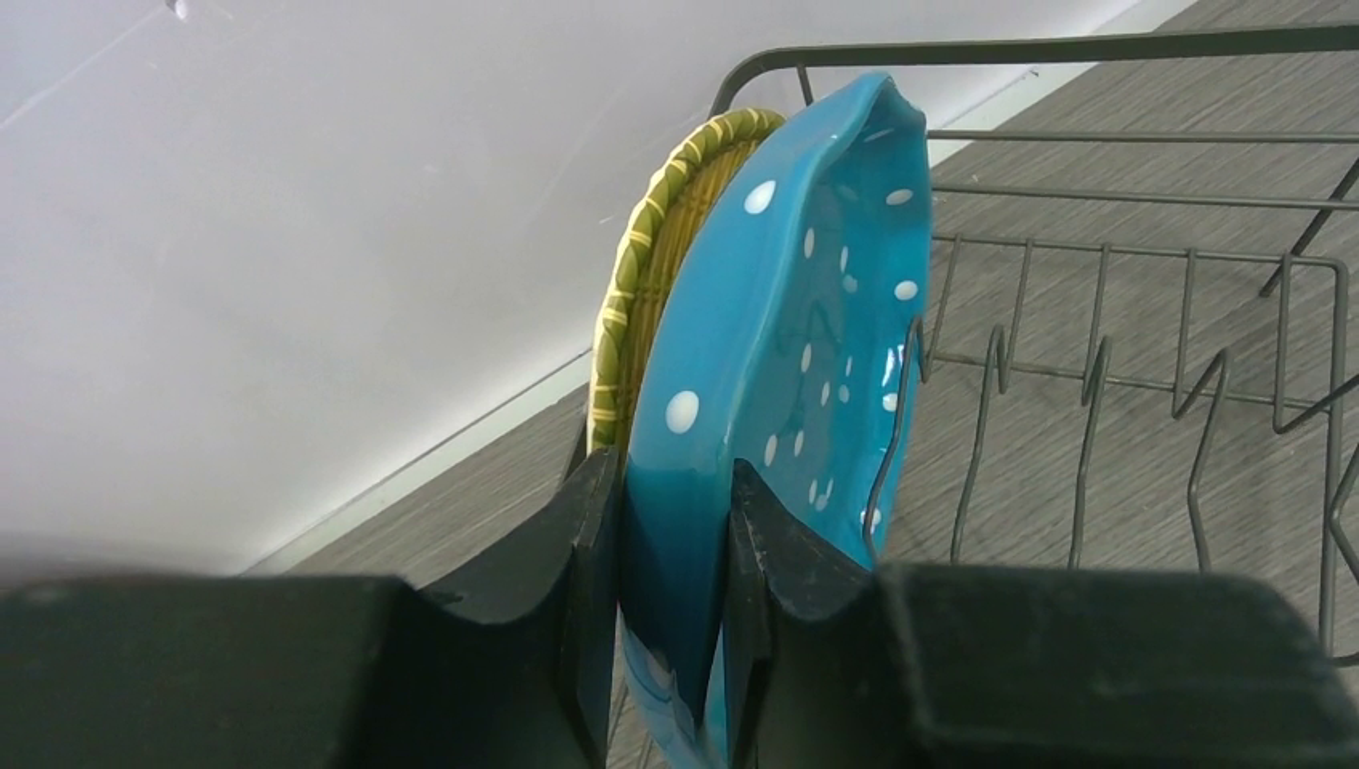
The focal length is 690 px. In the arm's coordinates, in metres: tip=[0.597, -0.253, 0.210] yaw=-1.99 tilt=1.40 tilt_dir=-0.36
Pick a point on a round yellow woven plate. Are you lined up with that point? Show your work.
Round yellow woven plate: at (691, 180)
Spot straight below the gripper: (811, 622)
Error right in the picture ≈ 0.013 m, after correcting for the viewing angle (in raw pixels, the point is left of the landing spot)
Error up in the picture ≈ 0.061 m
Picture right, in the arm's axes = (cos(yaw), sin(yaw)) = (cos(-1.99), sin(-1.99)) = (-0.407, -0.913)
Picture up, in the arm's axes = (-sin(yaw), cos(yaw)) = (0.913, -0.407)
Move = error right · picture right + error up · picture up = 0.013 · (-0.407, -0.913) + 0.061 · (0.913, -0.407) = (0.050, -0.037) m
New position = tip + move = (0.597, -0.253) + (0.050, -0.037) = (0.647, -0.290) m
Length of the move = √(0.050² + (-0.037)²) = 0.062 m
Lined up (within 0.02 m)? 0.062 ≥ 0.02, so no
